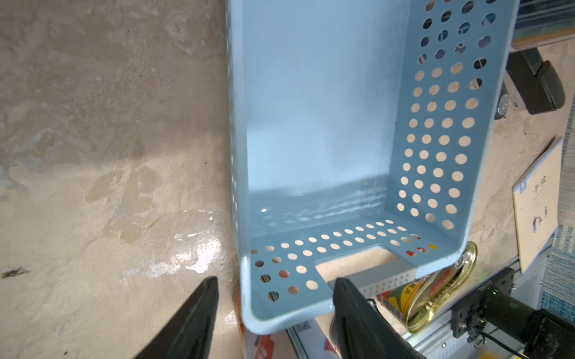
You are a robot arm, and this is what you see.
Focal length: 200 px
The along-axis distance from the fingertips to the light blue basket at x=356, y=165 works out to 0.142 m.
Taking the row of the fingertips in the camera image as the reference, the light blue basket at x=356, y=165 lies above it.
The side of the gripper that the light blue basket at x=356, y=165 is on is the right.
